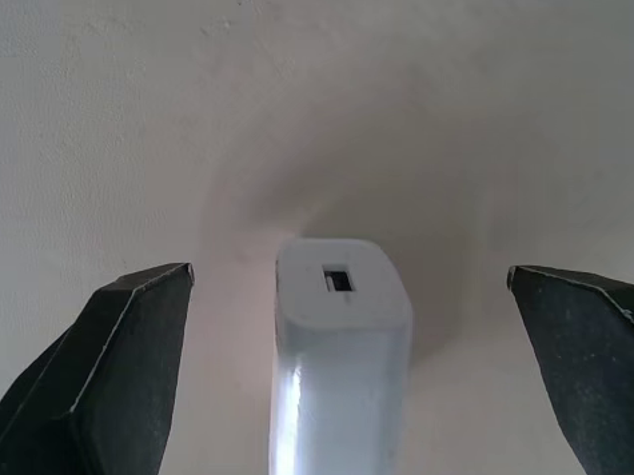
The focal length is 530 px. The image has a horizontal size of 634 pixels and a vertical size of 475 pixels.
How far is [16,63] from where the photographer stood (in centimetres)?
10.5

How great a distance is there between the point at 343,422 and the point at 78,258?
0.071 meters

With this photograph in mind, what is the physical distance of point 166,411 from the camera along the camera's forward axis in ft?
0.280

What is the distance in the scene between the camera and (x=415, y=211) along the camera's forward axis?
0.118 metres

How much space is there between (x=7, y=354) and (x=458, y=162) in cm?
11.9

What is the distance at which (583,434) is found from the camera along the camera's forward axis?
8.2 cm

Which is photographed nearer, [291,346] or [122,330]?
[122,330]

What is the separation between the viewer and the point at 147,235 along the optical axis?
0.119 m

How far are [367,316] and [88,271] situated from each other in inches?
2.73

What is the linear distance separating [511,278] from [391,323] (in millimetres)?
27

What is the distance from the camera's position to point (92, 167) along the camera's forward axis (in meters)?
0.113

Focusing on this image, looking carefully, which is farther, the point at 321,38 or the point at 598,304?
the point at 321,38

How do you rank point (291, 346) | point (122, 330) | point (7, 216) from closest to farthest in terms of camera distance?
1. point (122, 330)
2. point (291, 346)
3. point (7, 216)

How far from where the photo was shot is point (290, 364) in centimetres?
9.2

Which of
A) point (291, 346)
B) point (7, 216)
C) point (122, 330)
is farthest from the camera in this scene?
point (7, 216)

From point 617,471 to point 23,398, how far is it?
0.259 ft

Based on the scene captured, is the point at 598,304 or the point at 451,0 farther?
the point at 451,0

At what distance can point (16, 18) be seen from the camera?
0.102 meters

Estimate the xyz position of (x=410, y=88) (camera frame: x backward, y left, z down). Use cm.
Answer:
(-10.9, -1.9, -3.1)

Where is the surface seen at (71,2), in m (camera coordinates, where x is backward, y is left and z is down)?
(-0.101, 0.048, -0.046)

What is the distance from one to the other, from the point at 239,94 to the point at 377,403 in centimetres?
6.7

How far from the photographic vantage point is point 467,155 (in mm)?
114

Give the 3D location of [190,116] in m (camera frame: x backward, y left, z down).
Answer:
(-0.110, 0.027, -0.025)
